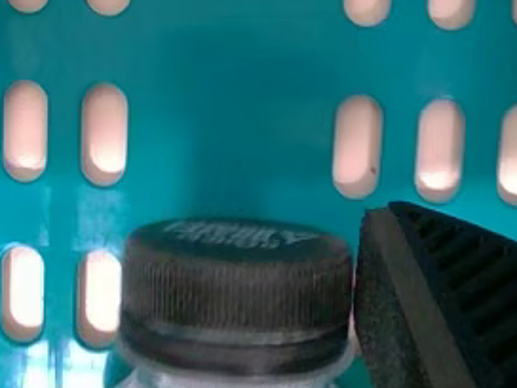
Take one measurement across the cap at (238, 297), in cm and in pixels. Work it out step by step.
Physical size ≈ 3.7 cm
Opposite edges: (121, 293), (351, 301)
Size in pixels = √((351 − 121)² + (301 − 293)²) = 230 px
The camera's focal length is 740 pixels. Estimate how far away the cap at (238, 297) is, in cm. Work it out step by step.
Distance from the camera = focal length × physical size ÷ size in pixels = 740 × 3.7 ÷ 230 = 11.9 cm
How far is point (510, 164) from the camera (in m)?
0.161
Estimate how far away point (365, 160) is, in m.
0.162
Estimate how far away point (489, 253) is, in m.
0.105
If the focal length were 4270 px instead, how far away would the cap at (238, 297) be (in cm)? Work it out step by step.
Distance from the camera = focal length × physical size ÷ size in pixels = 4270 × 3.7 ÷ 230 = 68.7 cm
